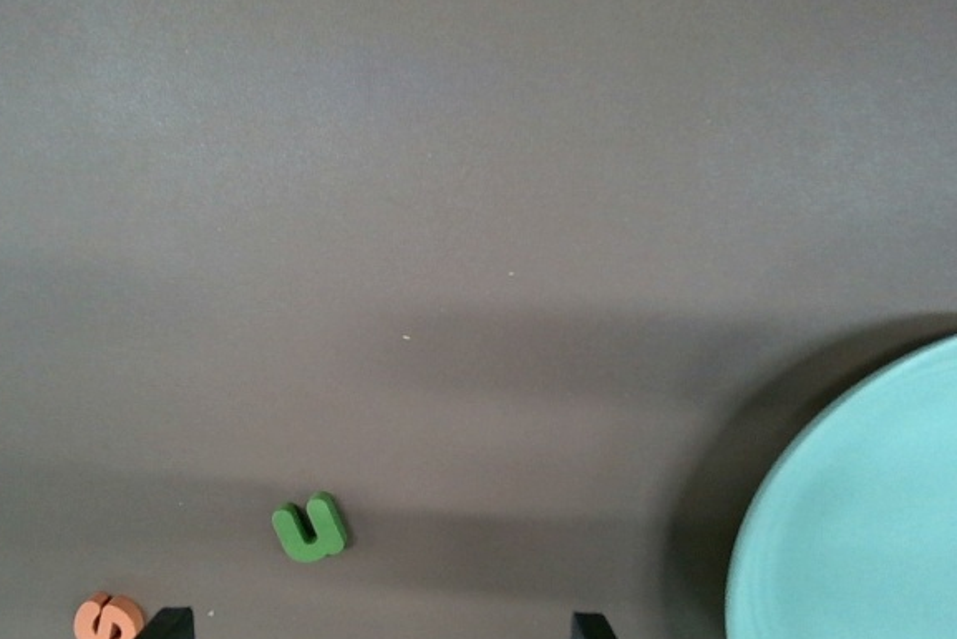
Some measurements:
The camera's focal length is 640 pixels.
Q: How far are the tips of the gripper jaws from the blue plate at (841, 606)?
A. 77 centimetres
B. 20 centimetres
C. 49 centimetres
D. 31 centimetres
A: B
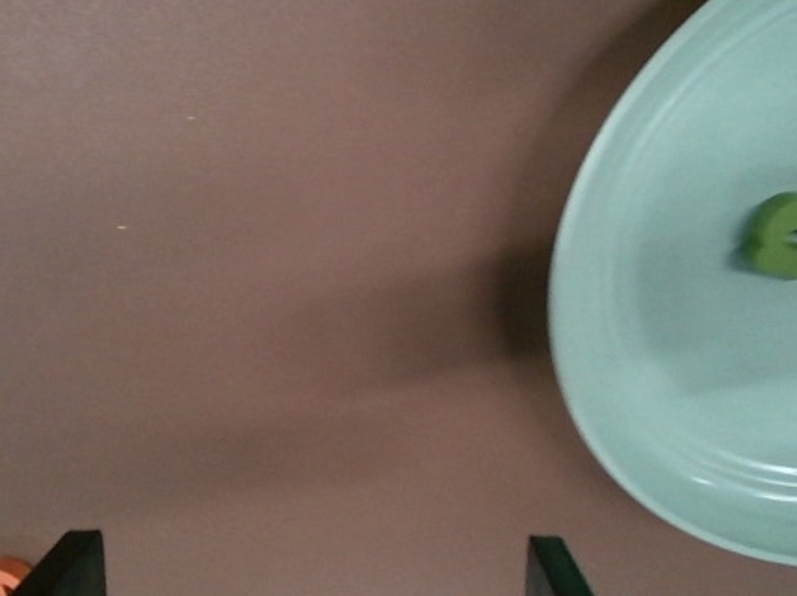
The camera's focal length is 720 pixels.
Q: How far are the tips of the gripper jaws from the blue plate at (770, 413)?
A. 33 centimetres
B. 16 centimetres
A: B
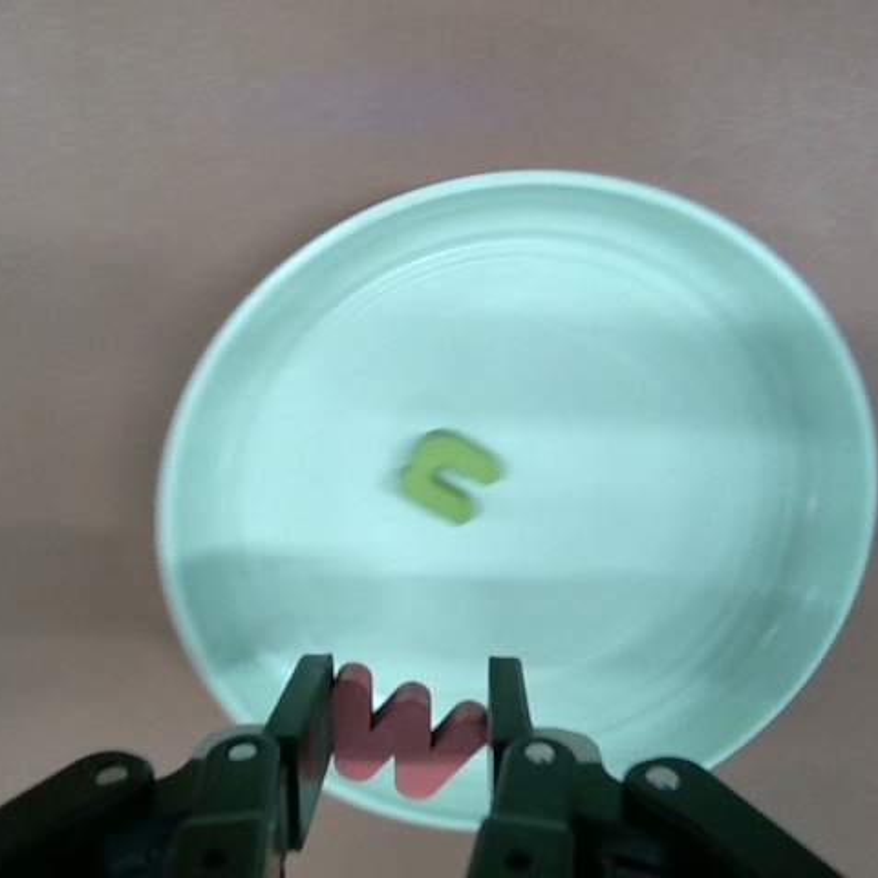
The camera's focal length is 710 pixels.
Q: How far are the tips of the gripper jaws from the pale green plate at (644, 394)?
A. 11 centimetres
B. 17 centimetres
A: A
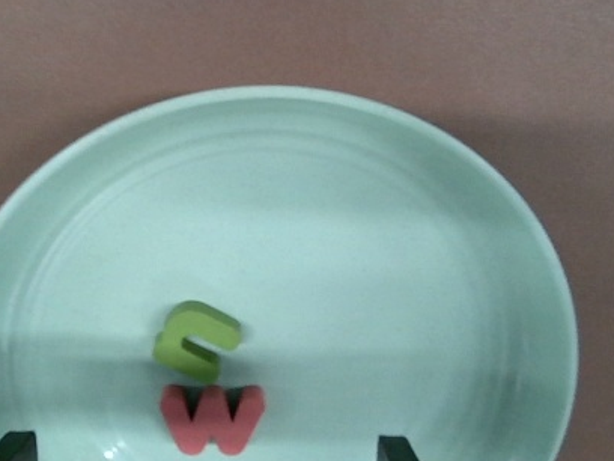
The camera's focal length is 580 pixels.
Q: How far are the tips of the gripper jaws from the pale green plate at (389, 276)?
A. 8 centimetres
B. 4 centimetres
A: A
